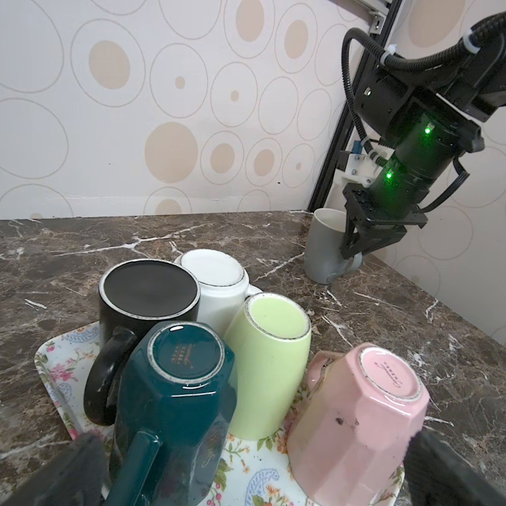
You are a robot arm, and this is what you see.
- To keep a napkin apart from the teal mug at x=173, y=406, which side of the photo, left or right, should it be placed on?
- Right.
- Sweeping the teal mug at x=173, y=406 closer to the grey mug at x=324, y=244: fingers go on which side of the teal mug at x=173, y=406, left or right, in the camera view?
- Left.
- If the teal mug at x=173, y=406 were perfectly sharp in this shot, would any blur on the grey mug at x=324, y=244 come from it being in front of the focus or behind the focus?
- Behind the focus.
